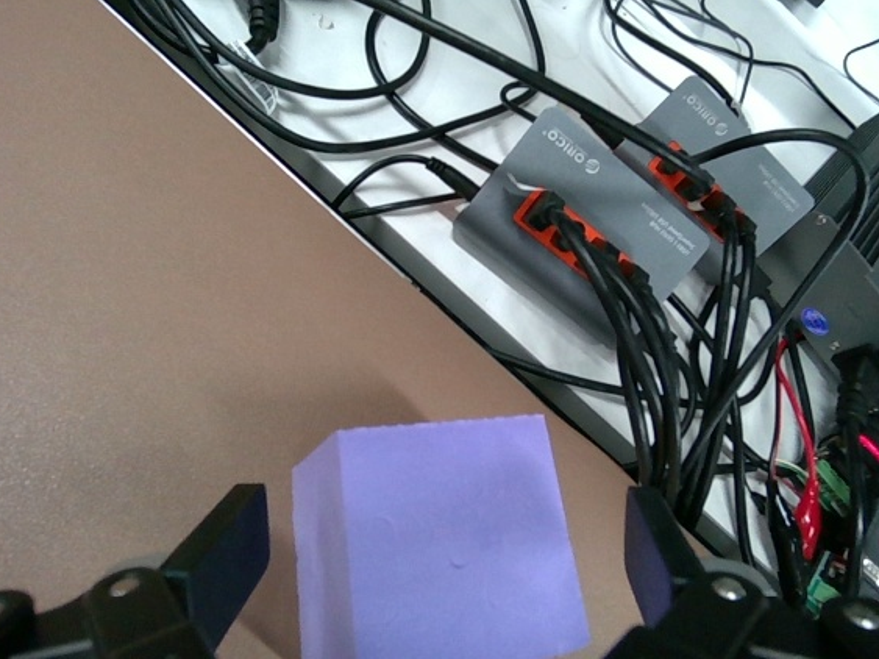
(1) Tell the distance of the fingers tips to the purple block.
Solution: ~19 millimetres
